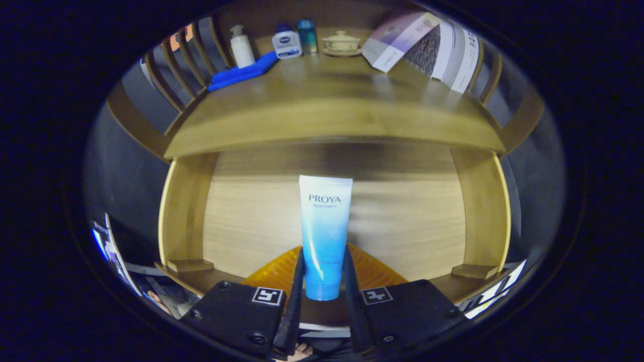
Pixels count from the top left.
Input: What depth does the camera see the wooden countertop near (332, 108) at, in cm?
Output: It's roughly 15.3 centimetres from the lens.
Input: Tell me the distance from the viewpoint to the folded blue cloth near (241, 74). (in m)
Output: Its depth is about 0.210 metres.
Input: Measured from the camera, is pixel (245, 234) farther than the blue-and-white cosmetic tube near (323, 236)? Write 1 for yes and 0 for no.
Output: 1
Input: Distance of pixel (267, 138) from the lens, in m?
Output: Approximately 0.146 metres.
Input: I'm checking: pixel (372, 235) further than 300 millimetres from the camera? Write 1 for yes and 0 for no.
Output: 0
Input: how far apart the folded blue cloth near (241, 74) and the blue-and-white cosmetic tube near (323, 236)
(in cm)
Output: About 34.7 centimetres.
